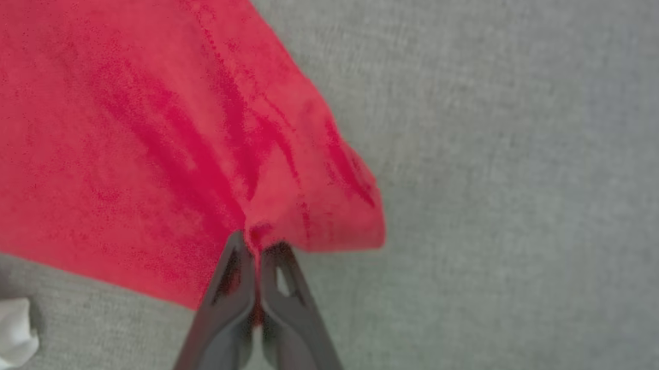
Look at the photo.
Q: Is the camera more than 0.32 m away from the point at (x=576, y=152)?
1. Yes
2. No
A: 2. No
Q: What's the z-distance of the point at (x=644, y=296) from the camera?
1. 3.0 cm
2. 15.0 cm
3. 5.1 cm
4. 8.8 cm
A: 2. 15.0 cm
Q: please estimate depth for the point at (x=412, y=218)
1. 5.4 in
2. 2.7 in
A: 1. 5.4 in
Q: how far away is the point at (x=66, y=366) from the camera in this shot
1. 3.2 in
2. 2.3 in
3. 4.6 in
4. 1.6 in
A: 3. 4.6 in
